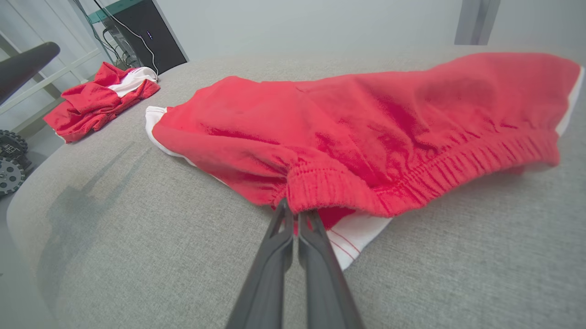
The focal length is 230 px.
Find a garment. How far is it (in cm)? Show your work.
Position in the image: (366, 123)
Edge pixels: (362, 74), (377, 233)
Span in the image = √((377 − 362)² + (233 − 74)²) = 160 px
Real span ≈ 9.9 cm
Distance = focal length × real span / span in the image = 230 × 9.9 / 160 = 14.2 cm
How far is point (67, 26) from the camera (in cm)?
171.5
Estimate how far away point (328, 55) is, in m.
0.331
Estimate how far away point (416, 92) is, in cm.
13.0
